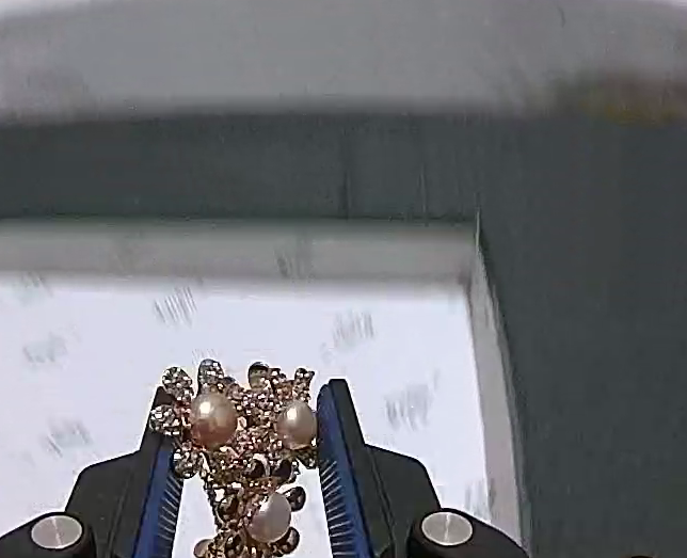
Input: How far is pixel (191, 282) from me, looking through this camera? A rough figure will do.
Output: Approximately 28 cm
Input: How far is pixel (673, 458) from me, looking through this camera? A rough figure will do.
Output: Approximately 21 cm
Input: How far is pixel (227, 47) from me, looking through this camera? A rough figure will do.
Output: Approximately 45 cm
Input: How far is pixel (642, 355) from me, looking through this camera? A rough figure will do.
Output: Approximately 25 cm
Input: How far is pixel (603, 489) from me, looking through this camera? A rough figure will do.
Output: Approximately 20 cm
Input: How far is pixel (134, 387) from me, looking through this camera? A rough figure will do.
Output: Approximately 24 cm
